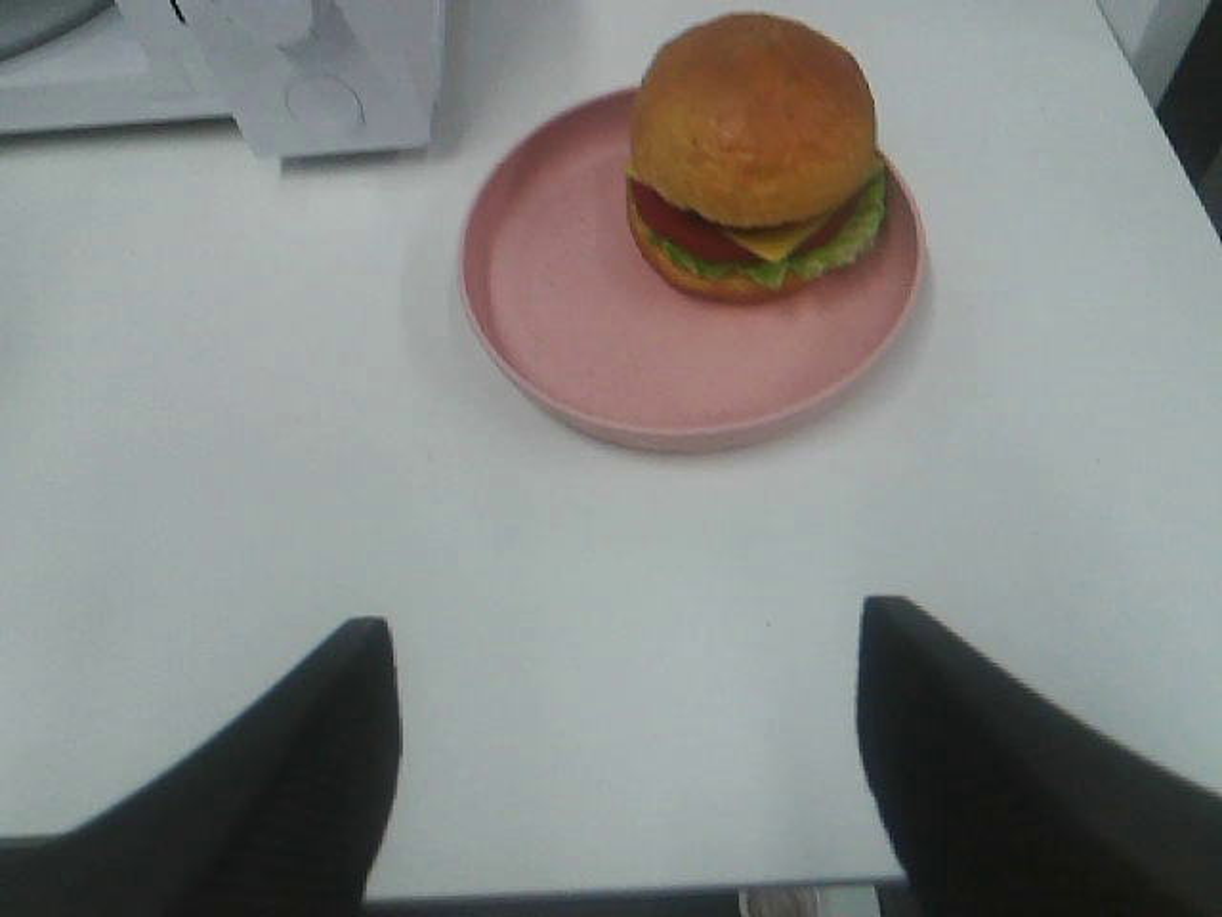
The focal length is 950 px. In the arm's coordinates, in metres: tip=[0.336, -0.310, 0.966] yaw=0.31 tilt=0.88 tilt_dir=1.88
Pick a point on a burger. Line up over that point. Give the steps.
Burger: pixel (757, 153)
Where the gripper would land: (593, 859)
Error right in the picture ≈ 0.063 m
Error up in the picture ≈ 0.248 m
Picture right, in the arm's axes = (cos(yaw), sin(yaw)) = (cos(0.31), sin(0.31)) = (0.952, 0.305)
Picture up, in the arm's axes = (-sin(yaw), cos(yaw)) = (-0.305, 0.952)
Move = error right × picture right + error up × picture up = 0.063 × (0.952, 0.305) + 0.248 × (-0.305, 0.952) = (-0.016, 0.255) m
Goal = tip + move = (0.336, -0.310) + (-0.016, 0.255) = (0.320, -0.055) m
Length of the move = √((-0.016)² + 0.255²) = 0.256 m
Lined up before the move (within 0.02 m)? 0.256 ≥ 0.02, so no
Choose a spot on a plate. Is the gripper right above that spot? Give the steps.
Plate: pixel (573, 306)
Where the gripper would land: (593, 859)
Error right in the picture ≈ -0.010 m
Error up in the picture ≈ 0.237 m
Picture right, in the arm's axes = (cos(yaw), sin(yaw)) = (cos(0.31), sin(0.31)) = (0.952, 0.305)
Picture up, in the arm's axes = (-sin(yaw), cos(yaw)) = (-0.305, 0.952)
Move = error right × picture right + error up × picture up = -0.010 × (0.952, 0.305) + 0.237 × (-0.305, 0.952) = (-0.082, 0.223) m
Goal = tip + move = (0.336, -0.310) + (-0.082, 0.223) = (0.254, -0.087) m
Length of the move = √((-0.082)² + 0.223²) = 0.238 m
Lined up (within 0.02 m)? 0.238 ≥ 0.02, so no
